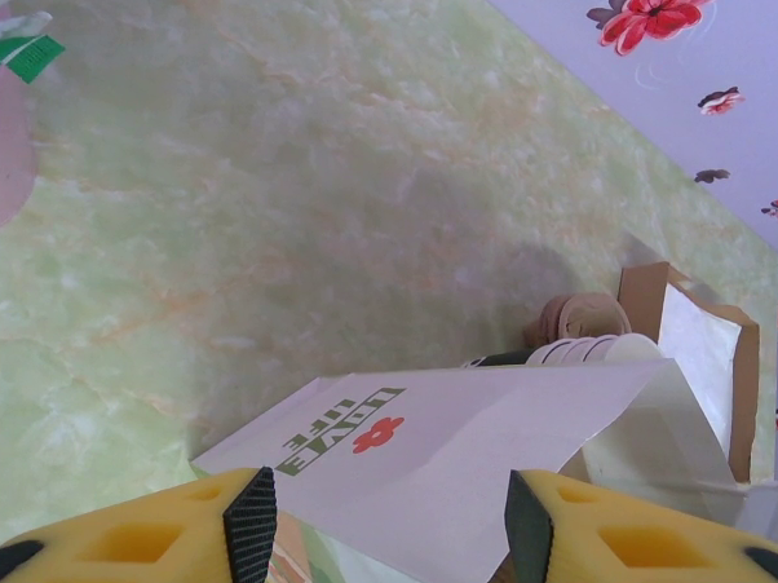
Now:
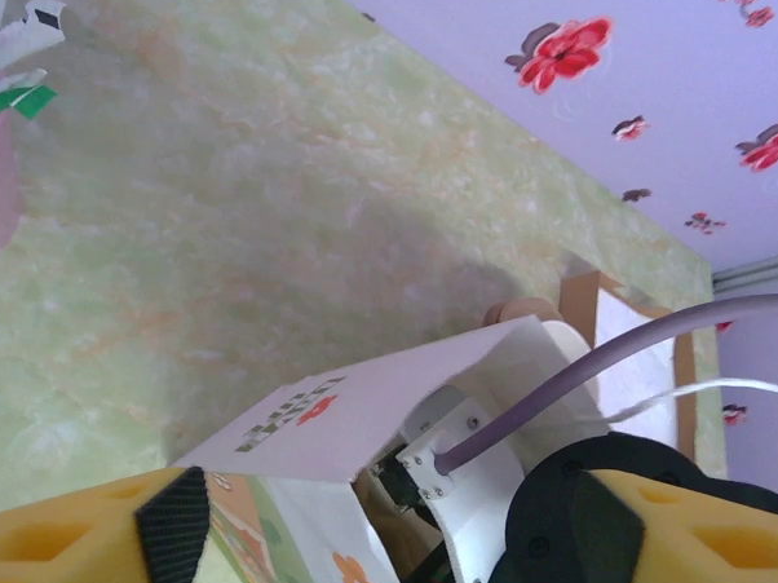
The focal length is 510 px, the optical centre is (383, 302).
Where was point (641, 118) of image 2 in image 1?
[736, 89]
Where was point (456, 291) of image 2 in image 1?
[510, 278]
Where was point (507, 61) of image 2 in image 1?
[589, 15]
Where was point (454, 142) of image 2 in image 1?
[519, 108]
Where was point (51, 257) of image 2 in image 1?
[69, 227]
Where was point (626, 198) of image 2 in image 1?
[699, 178]
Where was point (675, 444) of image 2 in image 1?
[727, 451]
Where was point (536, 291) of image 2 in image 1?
[595, 280]
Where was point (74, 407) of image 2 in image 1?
[92, 398]
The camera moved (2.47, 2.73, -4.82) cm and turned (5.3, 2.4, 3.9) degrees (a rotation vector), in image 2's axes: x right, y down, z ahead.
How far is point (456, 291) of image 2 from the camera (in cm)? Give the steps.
Same point in image 1: (510, 278)
Lens distortion: small
Without the rotation = (510, 278) rotated by (-5.3, -2.4, -3.9) degrees = (487, 317)
Disparity in x = 487 - 456 = 31 px
Pixels from centre = 487 - 383 = 104 px
Depth = (focal length × move right - pixels from centre × move ahead) / disparity = (510 × 2.47 - 104 × (-4.82)) / 31 = (1259.7 - (-501.28)) / 31 = 1760.98 / 31 = 56.8 cm
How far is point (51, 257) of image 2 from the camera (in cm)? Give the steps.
Same point in image 1: (69, 227)
Lens distortion: small
Without the rotation = (69, 227) rotated by (-5.3, -2.4, -3.9) degrees = (38, 296)
Disparity in y = 296 - 257 = 39 px
Pixels from centre = 296 - 302 = -6 px
Depth = (focal length × move down - pixels from centre × move ahead) / disparity = (510 × 2.73 - (-6) × (-4.82)) / 39 = (1392.3 - 28.92) / 39 = 1363.38 / 39 = 35.0 cm
